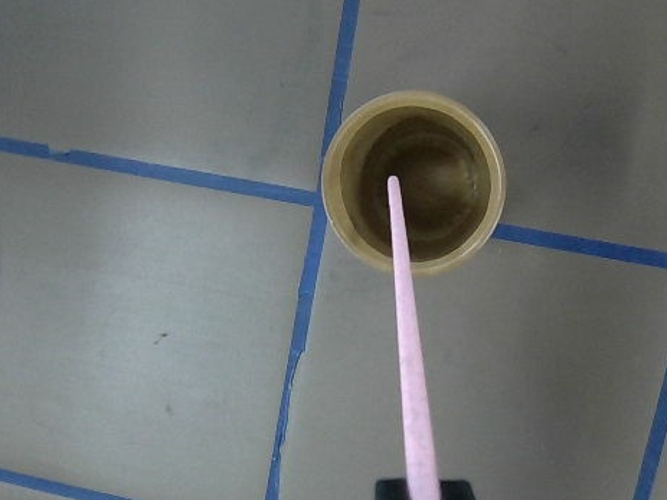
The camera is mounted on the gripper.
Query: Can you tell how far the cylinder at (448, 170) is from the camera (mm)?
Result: 404 millimetres, roughly.
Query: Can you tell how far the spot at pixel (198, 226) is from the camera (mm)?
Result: 453 millimetres, roughly.
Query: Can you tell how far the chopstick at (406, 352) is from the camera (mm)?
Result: 188 millimetres, roughly.
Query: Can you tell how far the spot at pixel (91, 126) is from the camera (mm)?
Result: 460 millimetres, roughly.
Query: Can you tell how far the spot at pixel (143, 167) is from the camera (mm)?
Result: 456 millimetres, roughly.
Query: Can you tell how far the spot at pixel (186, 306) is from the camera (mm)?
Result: 460 millimetres, roughly.
